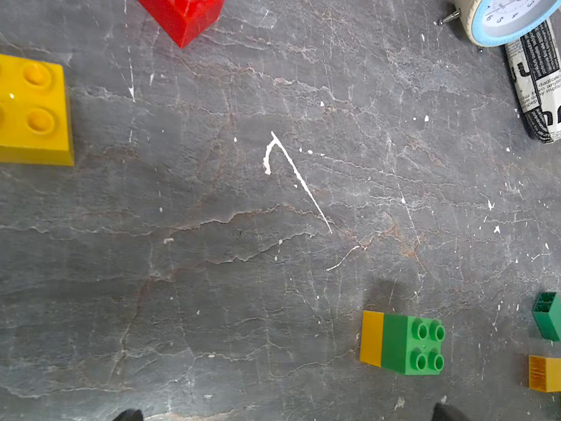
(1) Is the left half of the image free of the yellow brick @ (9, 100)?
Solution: No
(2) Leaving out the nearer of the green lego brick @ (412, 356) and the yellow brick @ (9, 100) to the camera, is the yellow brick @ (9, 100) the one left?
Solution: No
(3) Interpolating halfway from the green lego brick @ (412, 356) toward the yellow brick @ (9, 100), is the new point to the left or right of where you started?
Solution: Left
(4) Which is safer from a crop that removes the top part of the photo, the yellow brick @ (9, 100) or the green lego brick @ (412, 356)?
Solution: The green lego brick
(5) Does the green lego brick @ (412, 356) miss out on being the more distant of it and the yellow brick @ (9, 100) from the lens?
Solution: No
